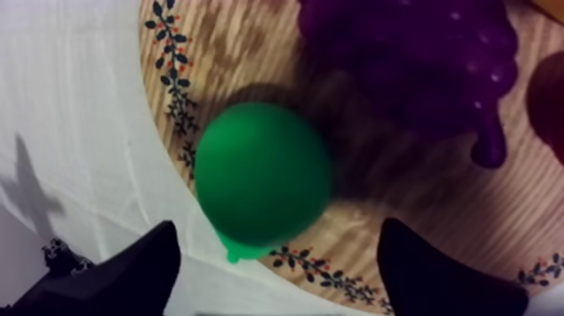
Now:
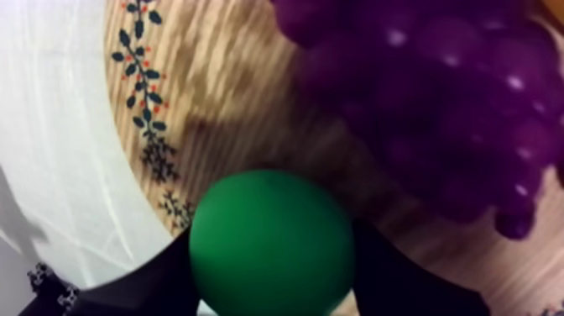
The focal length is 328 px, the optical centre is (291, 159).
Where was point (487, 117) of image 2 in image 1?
[440, 38]
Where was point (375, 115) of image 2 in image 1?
[356, 44]
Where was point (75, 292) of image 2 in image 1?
[88, 265]
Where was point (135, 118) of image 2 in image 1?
[162, 77]
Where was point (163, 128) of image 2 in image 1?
[187, 84]
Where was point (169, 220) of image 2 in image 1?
[186, 172]
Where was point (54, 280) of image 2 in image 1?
[67, 254]
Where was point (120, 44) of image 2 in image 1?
[153, 13]
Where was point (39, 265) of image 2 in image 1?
[53, 241]
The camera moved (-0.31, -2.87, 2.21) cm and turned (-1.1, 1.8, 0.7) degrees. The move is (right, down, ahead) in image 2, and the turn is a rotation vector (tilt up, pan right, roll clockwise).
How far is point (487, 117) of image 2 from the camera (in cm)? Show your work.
In image 1: (440, 38)
Lens distortion: too large to triangulate
Depth by eye ~ 6.4 cm
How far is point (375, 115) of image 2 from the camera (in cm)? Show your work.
In image 1: (356, 44)
Lens distortion: too large to triangulate
Depth by eye ~ 7.8 cm
